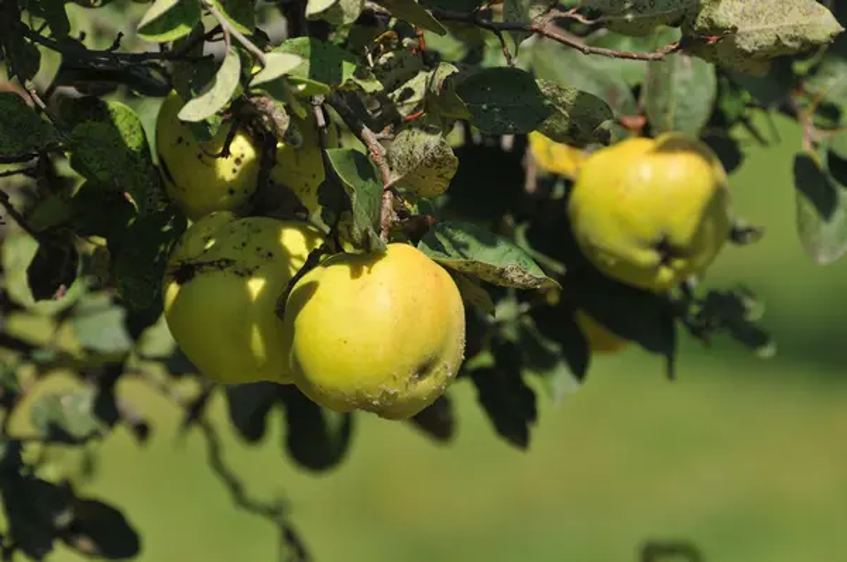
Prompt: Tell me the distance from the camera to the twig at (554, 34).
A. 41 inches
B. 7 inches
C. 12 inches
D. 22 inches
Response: A.

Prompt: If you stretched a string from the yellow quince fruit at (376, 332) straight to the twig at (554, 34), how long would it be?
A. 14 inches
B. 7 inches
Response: B.

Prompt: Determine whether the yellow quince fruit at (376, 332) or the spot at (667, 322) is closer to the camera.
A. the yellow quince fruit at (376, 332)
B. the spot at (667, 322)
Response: A.

